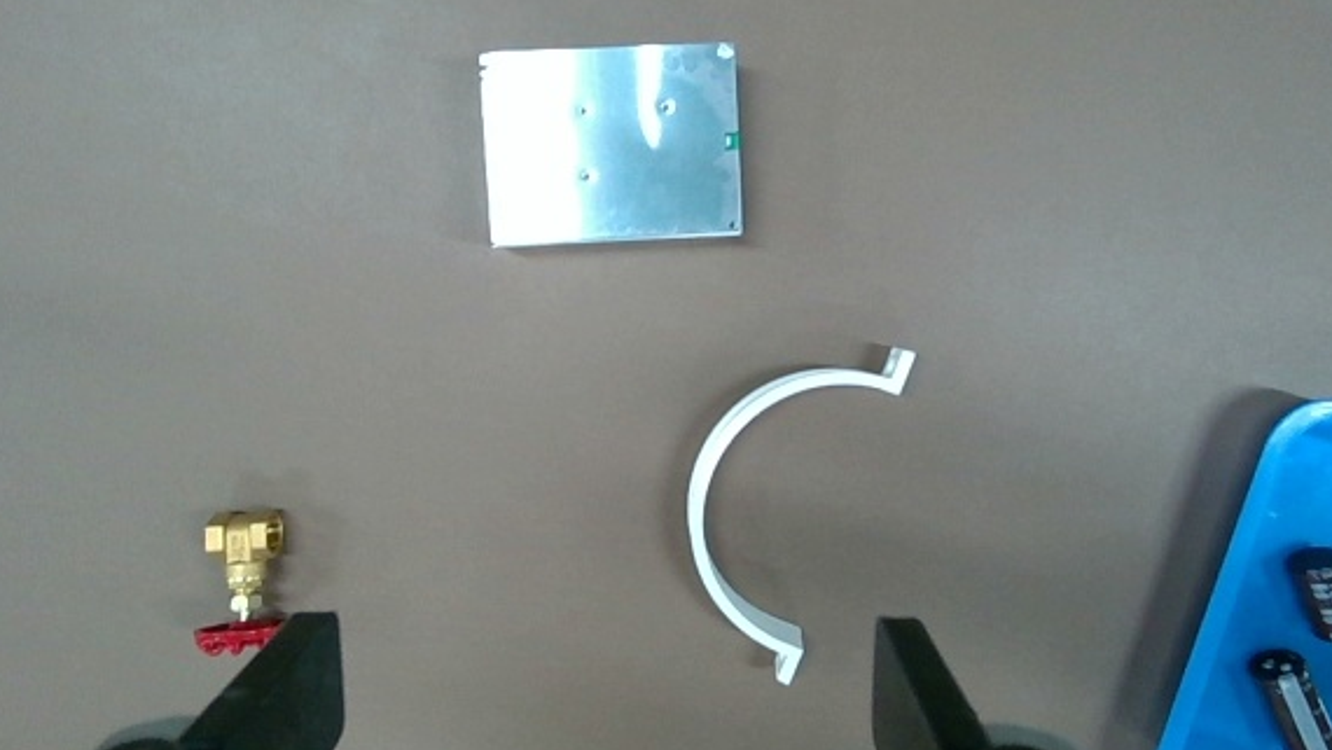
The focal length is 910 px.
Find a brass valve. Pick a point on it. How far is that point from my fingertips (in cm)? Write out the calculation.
Where the fingertips would meet: at (607, 665), depth ≈ 16.4 cm
Brass valve: at (239, 573), depth ≈ 49.0 cm
Forward = object depth - fingertip depth = 49.0 - 16.4 = 32.6 cm
Right of the fingertips ≈ -22.1 cm
Down from the fingertips ≈ 7.4 cm
Distance = √(forward² + right² + down²) = √(32.6² + (-22.1)² + 7.4²) = 40.1 cm
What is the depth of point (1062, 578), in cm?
53.3
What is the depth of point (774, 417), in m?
0.518
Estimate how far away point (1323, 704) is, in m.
0.518
